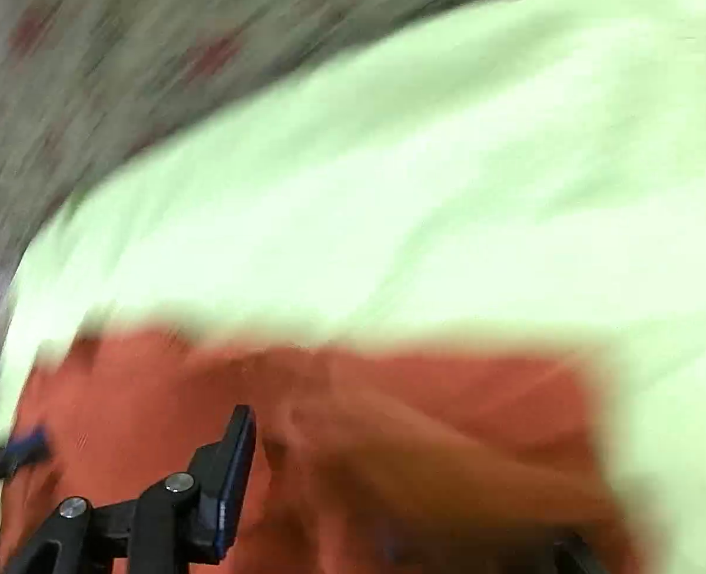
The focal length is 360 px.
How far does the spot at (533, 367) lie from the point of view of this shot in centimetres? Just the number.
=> 10.0
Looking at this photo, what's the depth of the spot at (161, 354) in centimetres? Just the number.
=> 16.6
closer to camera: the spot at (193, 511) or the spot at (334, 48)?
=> spot at (193, 511)
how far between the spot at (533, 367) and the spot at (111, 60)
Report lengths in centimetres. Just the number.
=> 26.7
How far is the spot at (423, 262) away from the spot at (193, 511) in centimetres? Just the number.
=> 10.6
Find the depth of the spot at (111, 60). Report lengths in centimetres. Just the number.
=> 15.6
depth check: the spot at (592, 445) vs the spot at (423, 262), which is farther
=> spot at (423, 262)
